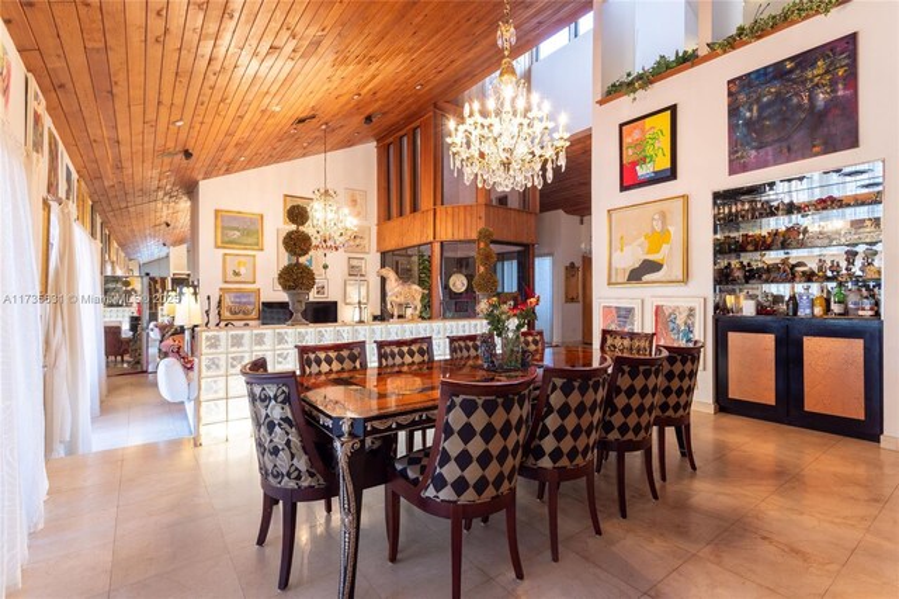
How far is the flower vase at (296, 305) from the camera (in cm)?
386.3
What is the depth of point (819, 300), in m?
4.270
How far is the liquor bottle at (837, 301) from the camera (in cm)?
415.6
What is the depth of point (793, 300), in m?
4.449
